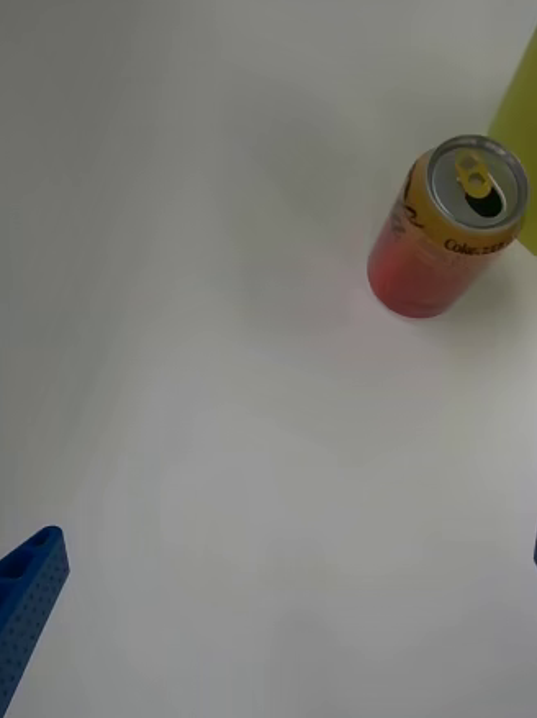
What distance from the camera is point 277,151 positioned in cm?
43.7

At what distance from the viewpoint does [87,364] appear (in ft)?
1.25

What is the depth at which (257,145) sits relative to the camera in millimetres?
437

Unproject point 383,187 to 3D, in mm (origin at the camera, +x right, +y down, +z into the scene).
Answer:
(80, -118, 440)

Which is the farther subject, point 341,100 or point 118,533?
point 341,100

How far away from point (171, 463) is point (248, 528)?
0.187 ft

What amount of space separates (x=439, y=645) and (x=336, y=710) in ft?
0.22

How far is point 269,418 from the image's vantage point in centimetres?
38.4

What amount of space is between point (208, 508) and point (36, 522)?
0.09 metres

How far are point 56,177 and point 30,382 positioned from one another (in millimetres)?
134

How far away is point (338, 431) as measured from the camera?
0.39 meters

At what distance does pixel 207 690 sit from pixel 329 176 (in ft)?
1.06

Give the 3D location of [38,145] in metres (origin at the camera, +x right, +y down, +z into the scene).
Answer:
(-0.148, -0.138, 0.419)

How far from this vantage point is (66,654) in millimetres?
336

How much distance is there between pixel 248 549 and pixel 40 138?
0.950ft

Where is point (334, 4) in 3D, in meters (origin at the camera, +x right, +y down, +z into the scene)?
(0.050, -0.270, 0.482)

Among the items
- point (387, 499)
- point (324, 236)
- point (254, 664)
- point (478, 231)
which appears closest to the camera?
point (478, 231)

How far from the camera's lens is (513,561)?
373 mm

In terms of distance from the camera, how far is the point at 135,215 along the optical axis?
0.41m

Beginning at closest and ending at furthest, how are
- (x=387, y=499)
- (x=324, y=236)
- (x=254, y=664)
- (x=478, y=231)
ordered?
(x=478, y=231) → (x=254, y=664) → (x=387, y=499) → (x=324, y=236)

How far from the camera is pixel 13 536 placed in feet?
1.15

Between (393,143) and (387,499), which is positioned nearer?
(387,499)
